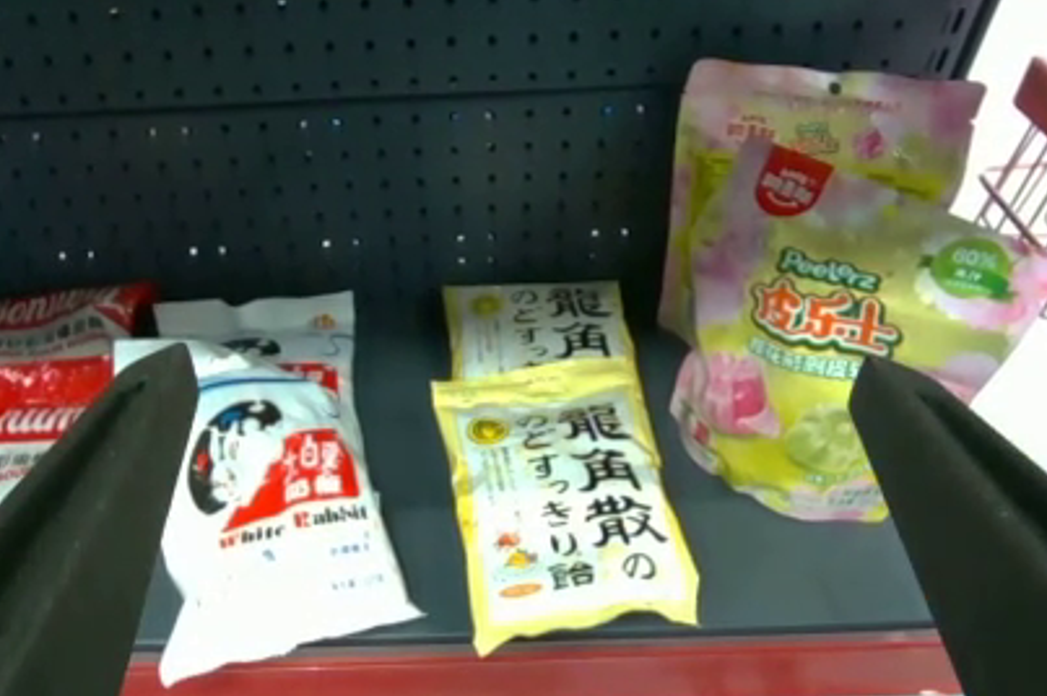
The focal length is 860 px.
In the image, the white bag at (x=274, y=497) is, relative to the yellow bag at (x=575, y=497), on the left.
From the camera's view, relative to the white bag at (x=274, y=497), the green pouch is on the right.
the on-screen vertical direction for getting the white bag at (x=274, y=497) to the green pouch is up
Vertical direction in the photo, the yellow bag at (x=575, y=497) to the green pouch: up.
